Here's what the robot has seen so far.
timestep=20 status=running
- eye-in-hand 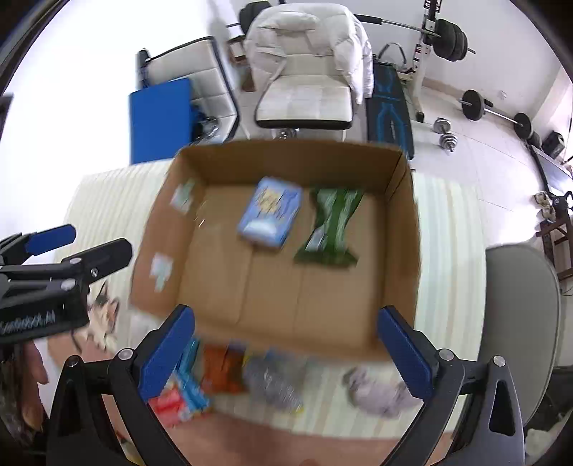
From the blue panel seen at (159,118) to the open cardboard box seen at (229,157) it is 72.9 centimeters.
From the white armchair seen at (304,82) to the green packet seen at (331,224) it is 99.7 centimeters.
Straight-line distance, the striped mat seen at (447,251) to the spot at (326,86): 96.4 centimeters.
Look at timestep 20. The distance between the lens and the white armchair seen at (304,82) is 89.3 centimeters.
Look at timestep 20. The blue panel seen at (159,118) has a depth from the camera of 71.8 centimeters.
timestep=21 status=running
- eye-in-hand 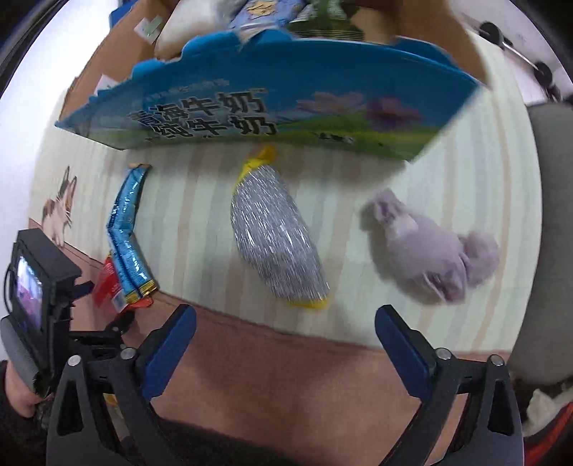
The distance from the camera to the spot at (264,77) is 8.6 centimeters.
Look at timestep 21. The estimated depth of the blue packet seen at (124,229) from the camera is 19.9 centimeters.
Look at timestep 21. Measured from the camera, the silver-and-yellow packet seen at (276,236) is 15.1 centimeters away.
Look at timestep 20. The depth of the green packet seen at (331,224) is 27.7 centimeters.
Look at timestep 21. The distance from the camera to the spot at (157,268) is 20.6 centimeters.
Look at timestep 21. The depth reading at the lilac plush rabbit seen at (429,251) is 12.8 centimeters.
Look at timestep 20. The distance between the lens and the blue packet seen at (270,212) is 31.5 centimeters.
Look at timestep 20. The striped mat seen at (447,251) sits 28.9 centimeters from the camera.
